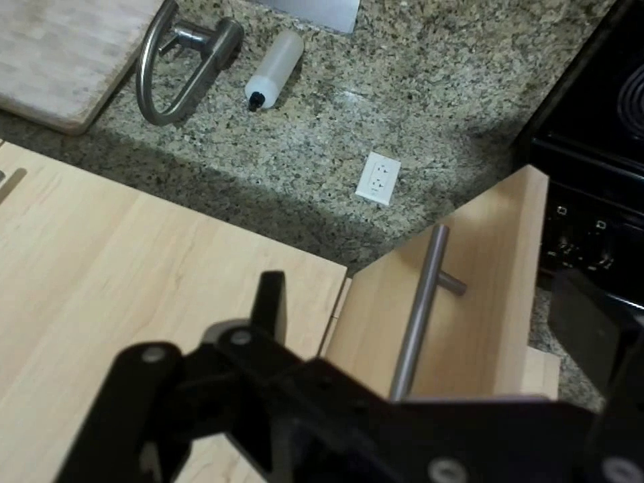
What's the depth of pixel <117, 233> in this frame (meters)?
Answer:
Roughly 0.515 meters.
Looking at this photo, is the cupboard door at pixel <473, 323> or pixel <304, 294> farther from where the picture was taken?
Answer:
My answer is pixel <304, 294>.
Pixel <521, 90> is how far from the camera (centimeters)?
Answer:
Around 96.0 centimeters.
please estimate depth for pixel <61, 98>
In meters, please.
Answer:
I'd estimate 0.934 meters.
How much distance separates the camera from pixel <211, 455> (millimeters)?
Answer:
The camera is 423 millimeters from pixel <211, 455>.
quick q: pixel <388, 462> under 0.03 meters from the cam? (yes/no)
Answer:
no
